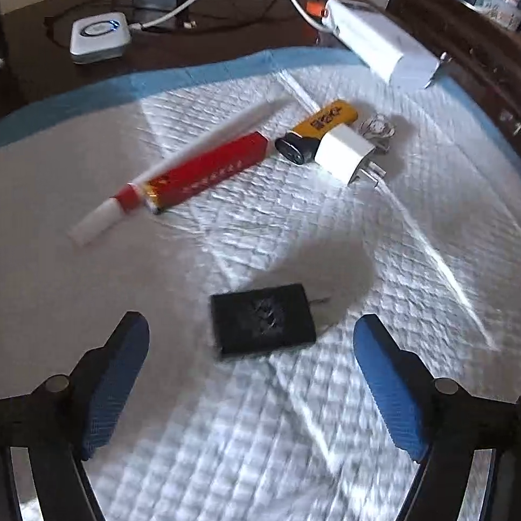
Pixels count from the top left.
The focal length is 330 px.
Query: If the arm adds an item to the left end of the row formed by the white power strip and the white router, which one does it go next to, the white power strip or the white router?
Result: the white router
Query: Split the photo with one vertical cut so the white router and the white plug adapter land in different parts: is the white router in the left or right part?
Result: left
Query: Treated as a south-up map, would the white router lie to the south of the white plug adapter?
Result: yes
Query: Which of the white plug adapter or the white power strip sits with a smaller gap to the image's lower border?
Result: the white plug adapter
